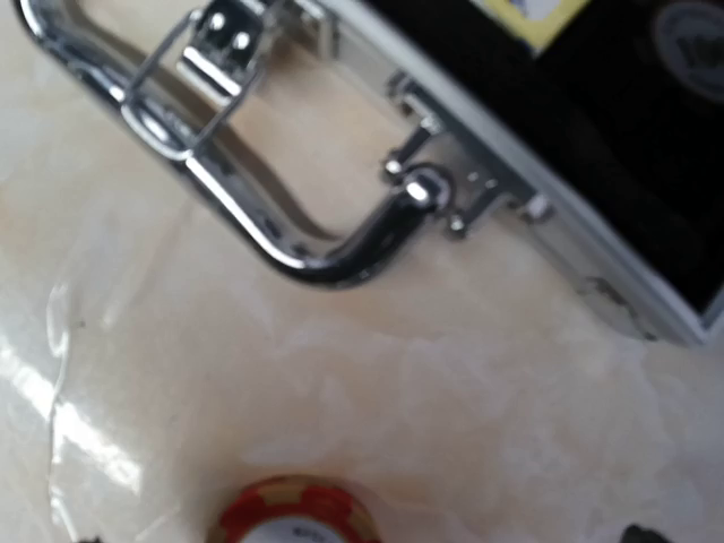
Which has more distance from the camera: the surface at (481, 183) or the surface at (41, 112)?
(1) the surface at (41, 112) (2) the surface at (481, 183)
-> (1) the surface at (41, 112)
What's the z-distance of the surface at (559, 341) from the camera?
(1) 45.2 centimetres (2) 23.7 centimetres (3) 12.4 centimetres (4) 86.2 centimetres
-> (3) 12.4 centimetres
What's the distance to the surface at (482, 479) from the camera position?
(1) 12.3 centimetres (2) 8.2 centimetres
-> (1) 12.3 centimetres
